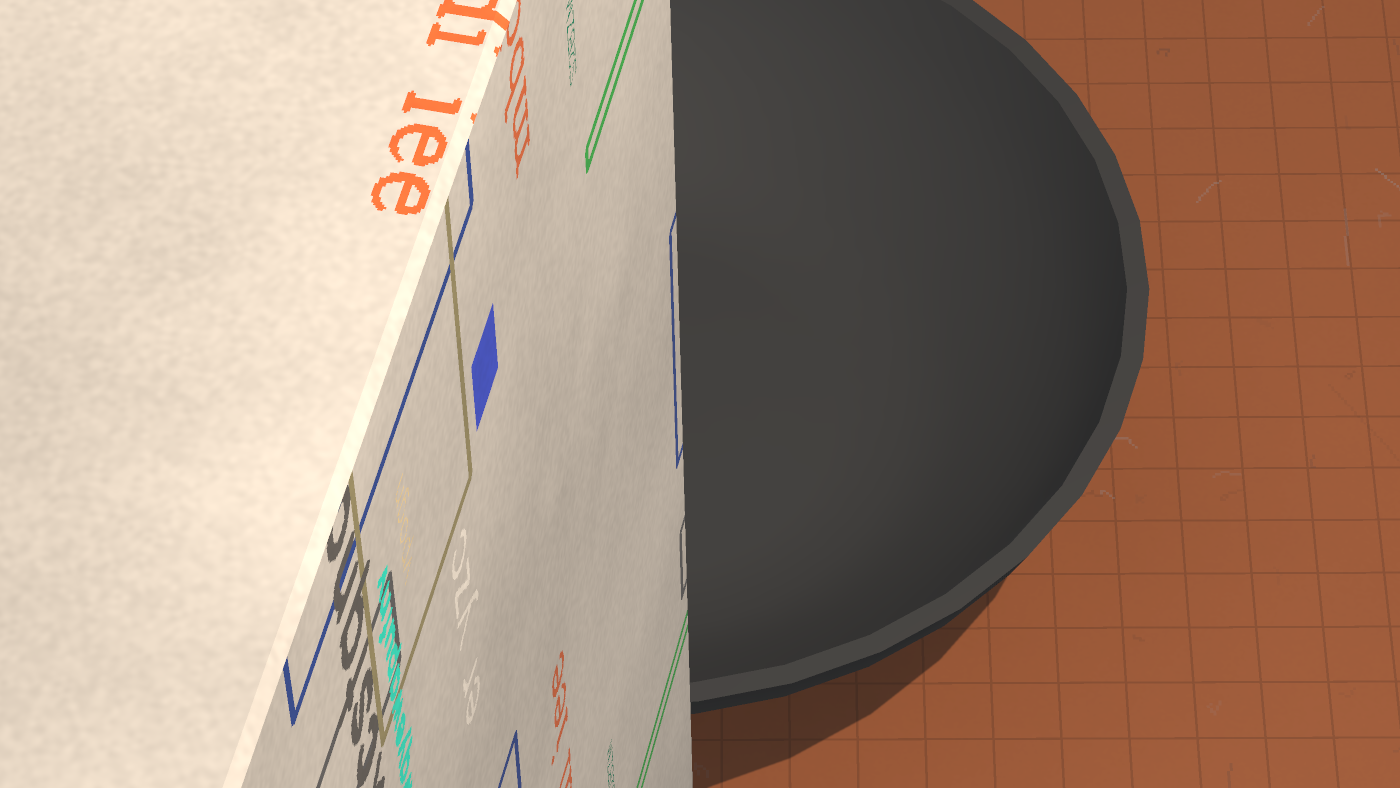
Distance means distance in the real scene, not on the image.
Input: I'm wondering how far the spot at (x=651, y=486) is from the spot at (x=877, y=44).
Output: The distance is about 29.0 cm.
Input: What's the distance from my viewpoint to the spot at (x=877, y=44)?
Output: About 66.2 cm.
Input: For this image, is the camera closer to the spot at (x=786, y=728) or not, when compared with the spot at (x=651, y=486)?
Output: Nope.
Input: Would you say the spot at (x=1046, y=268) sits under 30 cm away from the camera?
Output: Nope.
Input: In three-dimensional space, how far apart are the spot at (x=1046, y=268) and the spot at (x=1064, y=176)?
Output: My estimate is 1.3 cm.
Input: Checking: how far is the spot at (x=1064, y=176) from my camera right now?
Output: Roughly 64.1 cm from the viewpoint.
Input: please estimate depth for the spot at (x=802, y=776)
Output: I'd estimate 61.2 cm.
